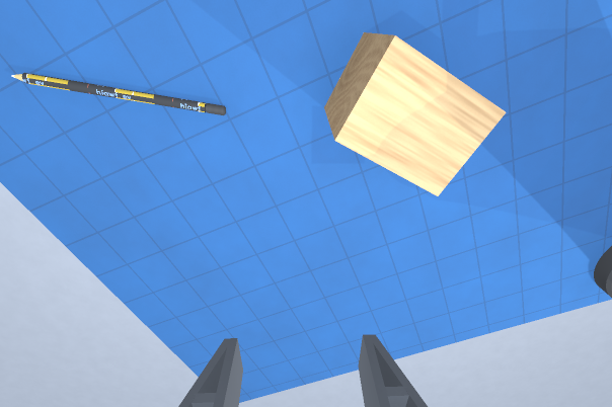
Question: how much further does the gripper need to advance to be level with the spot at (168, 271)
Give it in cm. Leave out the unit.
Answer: 19.8

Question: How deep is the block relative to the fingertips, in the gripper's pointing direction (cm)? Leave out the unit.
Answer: 11.3

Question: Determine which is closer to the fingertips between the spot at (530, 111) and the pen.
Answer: pen

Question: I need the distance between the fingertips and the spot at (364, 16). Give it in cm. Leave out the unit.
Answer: 22.5

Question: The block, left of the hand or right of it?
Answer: right

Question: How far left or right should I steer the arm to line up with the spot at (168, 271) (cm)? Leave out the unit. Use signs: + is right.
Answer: -13.5

